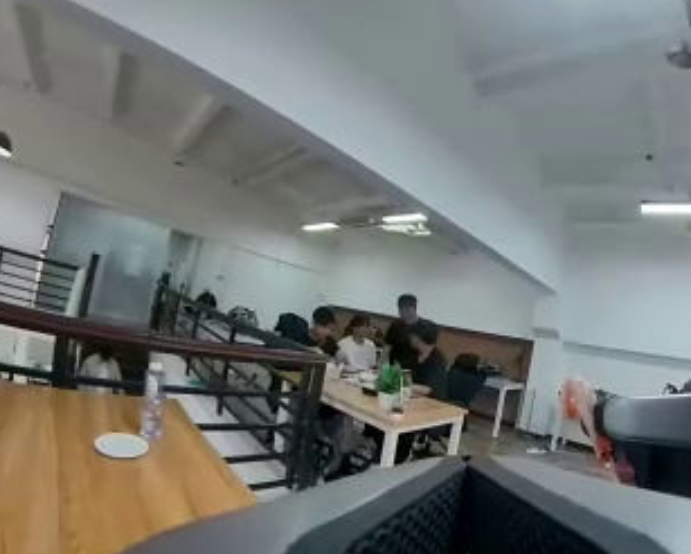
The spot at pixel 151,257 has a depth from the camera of 5.50 meters.
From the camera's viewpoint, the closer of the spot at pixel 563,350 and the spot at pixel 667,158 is the spot at pixel 667,158.
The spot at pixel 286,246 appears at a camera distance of 5.81 meters.
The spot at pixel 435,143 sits 1.83 meters from the camera.
